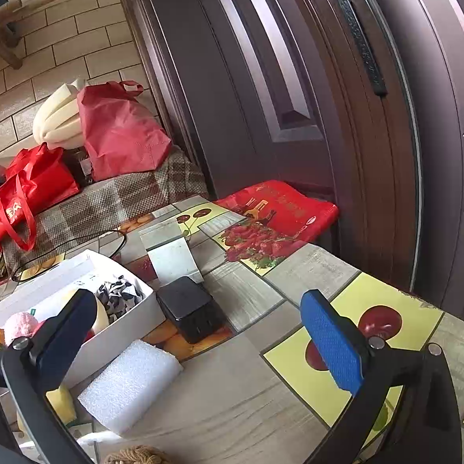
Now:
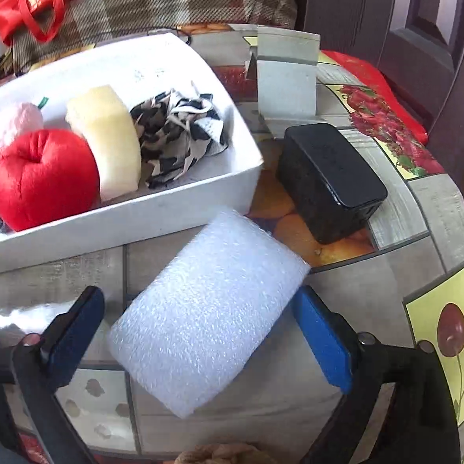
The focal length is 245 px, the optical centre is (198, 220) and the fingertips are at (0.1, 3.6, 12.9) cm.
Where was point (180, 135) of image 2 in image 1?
[119, 300]
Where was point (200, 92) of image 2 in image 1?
[118, 277]
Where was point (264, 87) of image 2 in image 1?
[157, 265]
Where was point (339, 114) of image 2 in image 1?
[218, 256]
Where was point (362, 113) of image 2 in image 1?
[236, 245]
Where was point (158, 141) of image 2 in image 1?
[110, 307]
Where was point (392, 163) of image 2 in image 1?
[252, 270]
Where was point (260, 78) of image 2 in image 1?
[153, 261]
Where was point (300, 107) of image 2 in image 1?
[185, 267]
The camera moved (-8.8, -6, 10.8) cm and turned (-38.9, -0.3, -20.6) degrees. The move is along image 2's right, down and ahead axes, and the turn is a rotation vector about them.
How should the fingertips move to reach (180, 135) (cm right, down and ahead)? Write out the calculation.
Same point in image 1: (119, 300)
Lens distortion: too large to triangulate
Estimated depth ≈ 13.9 cm
Right of the camera ≈ -1.1 cm
Down from the camera ≈ -5.0 cm
Offset = (right, down, depth) − fingertips = (-1.1, -5.0, 13.9) − (0.1, 3.6, 12.9) = (-1.2, -8.6, 1.0) cm
Would the fingertips close on that exact spot? no
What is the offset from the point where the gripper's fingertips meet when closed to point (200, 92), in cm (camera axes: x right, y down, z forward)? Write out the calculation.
Same point in image 1: (118, 277)
Lens distortion: too large to triangulate
Estimated depth ≈ 17.9 cm
Right of the camera ≈ 0.2 cm
Down from the camera ≈ -10.3 cm
Offset = (right, down, depth) − fingertips = (0.2, -10.3, 17.9) − (0.1, 3.6, 12.9) = (0.1, -13.9, 5.0) cm
Would the fingertips close on that exact spot? no
